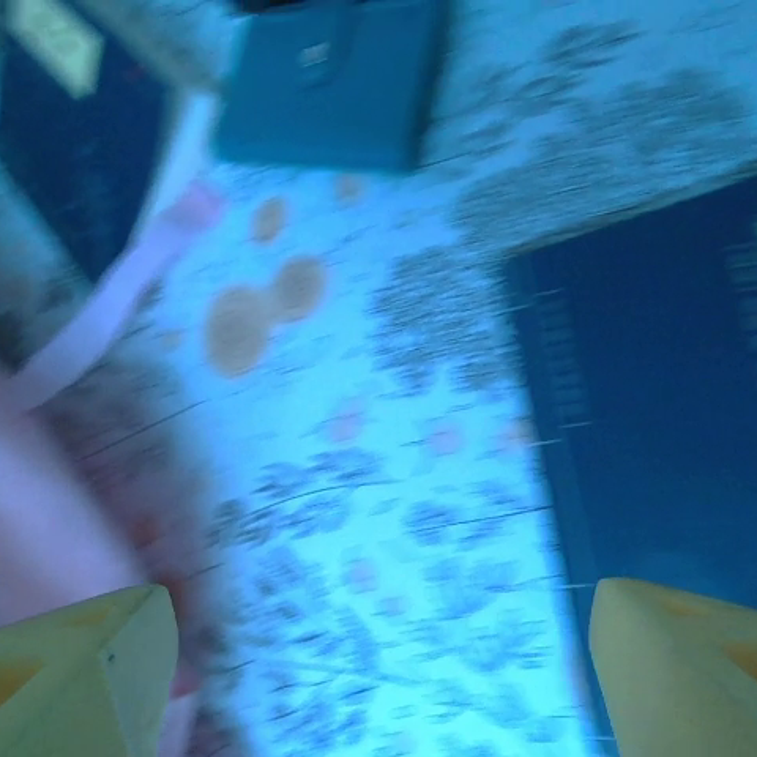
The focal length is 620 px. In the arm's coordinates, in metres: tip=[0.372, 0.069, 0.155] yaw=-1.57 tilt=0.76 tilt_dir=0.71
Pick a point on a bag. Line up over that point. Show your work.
Bag: at (330, 90)
Going straight down, the gripper lands at: (587, 517)
Offset right in the image ~ -0.092 m
Offset up in the image ~ 0.174 m
Image right, in the arm's axes = (cos(yaw), sin(yaw)) = (cos(-1.57), sin(-1.57)) = (0.001, -1.000)
Image up, in the arm's axes = (-sin(yaw), cos(yaw)) = (1.000, 0.001)
Move = offset right * image right + offset up * image up = -0.092 * (0.001, -1.000) + 0.174 * (1.000, 0.001) = (0.174, 0.092) m
Goal = tip + move = (0.372, 0.069) + (0.174, 0.092) = (0.546, 0.161) m
Distance to move = sqrt(0.174**2 + 0.092**2) = 0.197 m
Lined up before the move (within 0.02 m)? 0.197 >= 0.02, so no
